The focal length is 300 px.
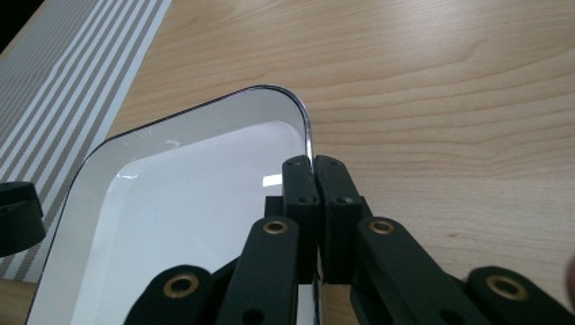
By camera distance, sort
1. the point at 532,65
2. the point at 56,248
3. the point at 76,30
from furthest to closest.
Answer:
1. the point at 76,30
2. the point at 56,248
3. the point at 532,65

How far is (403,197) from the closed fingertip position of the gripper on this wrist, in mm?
53

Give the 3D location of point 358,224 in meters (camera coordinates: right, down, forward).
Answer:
(0.018, 0.015, 0.072)

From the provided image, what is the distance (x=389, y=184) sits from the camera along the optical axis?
14.2cm

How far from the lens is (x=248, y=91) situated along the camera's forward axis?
169 millimetres

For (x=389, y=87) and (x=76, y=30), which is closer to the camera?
(x=389, y=87)

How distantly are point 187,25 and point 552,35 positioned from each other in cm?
27.9

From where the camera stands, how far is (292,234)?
0.067 metres

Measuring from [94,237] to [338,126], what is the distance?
6.97 inches

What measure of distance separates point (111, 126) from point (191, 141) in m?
0.098

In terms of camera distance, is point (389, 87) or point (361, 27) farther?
point (361, 27)

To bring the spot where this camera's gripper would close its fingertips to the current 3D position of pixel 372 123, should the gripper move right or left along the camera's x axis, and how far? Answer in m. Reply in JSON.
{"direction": "right", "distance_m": 0.038}

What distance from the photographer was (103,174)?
0.212 metres

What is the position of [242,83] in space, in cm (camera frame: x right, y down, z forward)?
(-3.3, -5.8, 21.6)

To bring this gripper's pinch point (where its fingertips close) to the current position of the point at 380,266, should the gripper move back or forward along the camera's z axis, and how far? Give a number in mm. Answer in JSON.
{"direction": "back", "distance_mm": 54}

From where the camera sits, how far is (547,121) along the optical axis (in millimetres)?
132

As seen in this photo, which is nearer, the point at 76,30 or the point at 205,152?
the point at 205,152

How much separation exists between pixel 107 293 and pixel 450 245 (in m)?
0.185

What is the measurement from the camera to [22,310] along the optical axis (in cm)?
18.6

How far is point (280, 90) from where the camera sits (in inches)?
6.15

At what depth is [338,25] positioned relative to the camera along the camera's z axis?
211mm

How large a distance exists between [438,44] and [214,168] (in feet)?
0.502

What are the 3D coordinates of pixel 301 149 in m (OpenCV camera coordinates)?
(0.008, -0.007, 0.164)

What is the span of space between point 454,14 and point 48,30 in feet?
1.697

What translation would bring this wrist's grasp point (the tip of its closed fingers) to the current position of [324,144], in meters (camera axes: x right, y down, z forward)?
(0.012, -0.017, 0.054)

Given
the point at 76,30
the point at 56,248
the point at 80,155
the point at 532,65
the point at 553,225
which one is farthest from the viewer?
the point at 76,30

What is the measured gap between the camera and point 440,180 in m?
0.135
